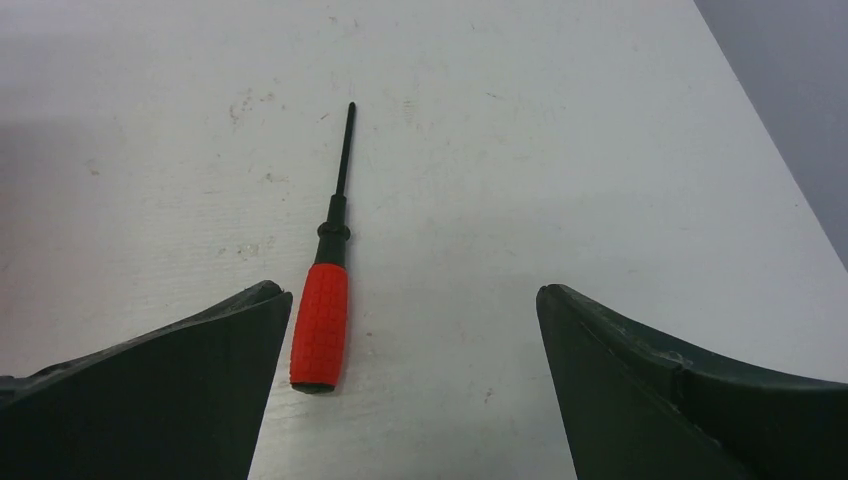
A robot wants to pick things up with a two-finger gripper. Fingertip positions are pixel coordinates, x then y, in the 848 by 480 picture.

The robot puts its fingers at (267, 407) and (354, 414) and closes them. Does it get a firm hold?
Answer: No

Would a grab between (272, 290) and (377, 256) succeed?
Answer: Yes

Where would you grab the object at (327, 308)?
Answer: [[296, 243], [370, 248]]

